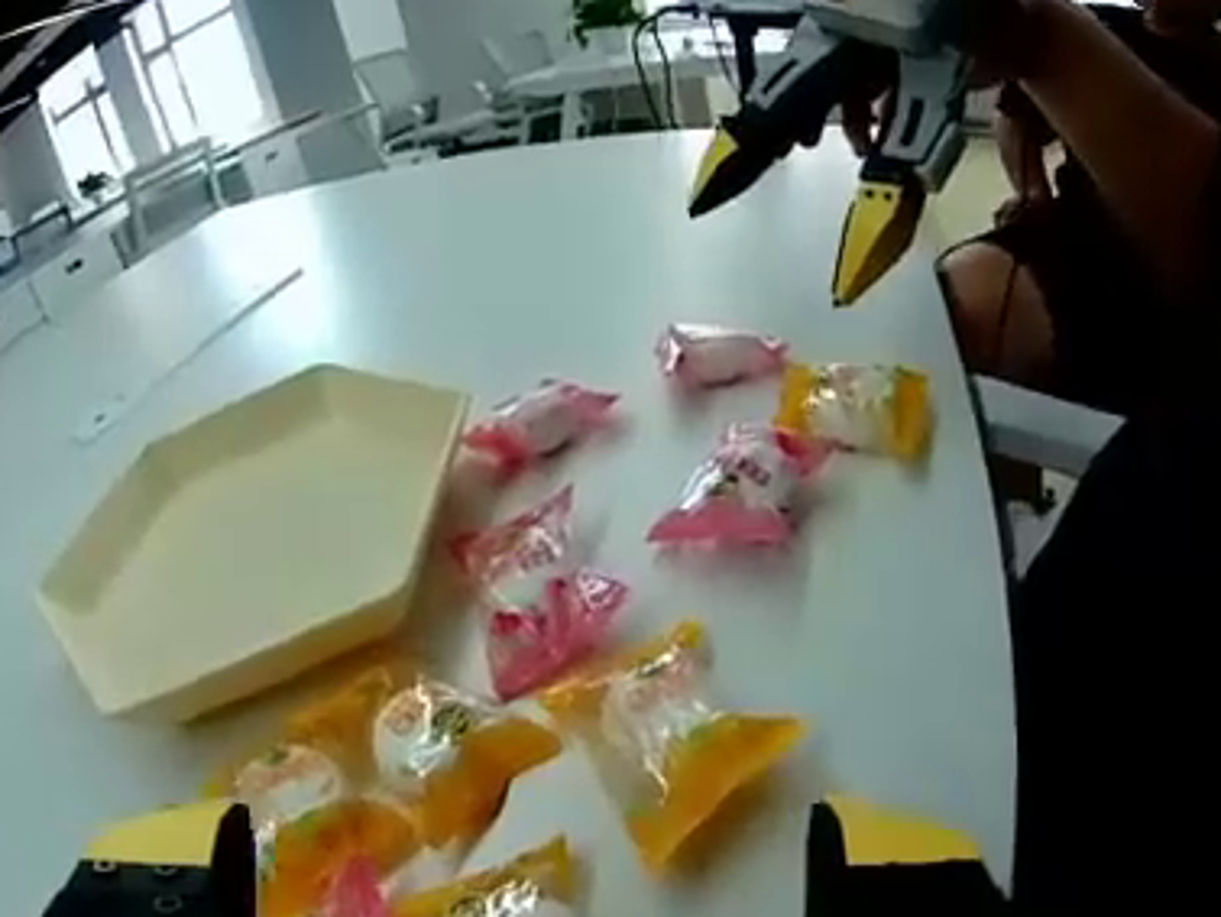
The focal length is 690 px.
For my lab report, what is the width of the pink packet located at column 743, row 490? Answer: around 4 cm
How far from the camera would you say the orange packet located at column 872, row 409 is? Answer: around 24 cm
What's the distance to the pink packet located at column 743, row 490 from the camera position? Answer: around 22 cm
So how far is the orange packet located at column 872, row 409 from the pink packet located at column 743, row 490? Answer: around 7 cm
